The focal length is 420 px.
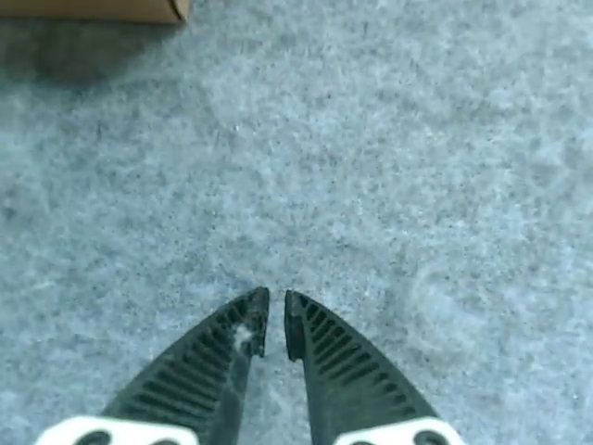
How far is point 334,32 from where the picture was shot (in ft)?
0.49

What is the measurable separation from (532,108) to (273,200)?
0.310 feet

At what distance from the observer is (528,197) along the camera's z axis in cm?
14.0

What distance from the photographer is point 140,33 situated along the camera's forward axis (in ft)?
0.49

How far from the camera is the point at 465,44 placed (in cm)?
14.8

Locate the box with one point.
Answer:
[110, 10]

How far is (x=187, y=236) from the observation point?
139mm

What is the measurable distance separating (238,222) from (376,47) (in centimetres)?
7.9

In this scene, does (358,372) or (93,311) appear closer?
(358,372)

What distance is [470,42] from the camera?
0.15 meters

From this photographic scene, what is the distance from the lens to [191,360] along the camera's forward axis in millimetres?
92

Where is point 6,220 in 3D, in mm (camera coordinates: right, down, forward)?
(-101, -1, 140)

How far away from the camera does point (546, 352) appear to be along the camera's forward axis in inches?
5.25

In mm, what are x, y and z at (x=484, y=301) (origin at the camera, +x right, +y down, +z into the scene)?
(57, 25, 136)

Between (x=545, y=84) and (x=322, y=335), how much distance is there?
11.7 centimetres

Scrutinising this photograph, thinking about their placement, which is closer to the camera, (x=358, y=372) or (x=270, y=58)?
(x=358, y=372)

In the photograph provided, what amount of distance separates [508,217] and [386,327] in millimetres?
55
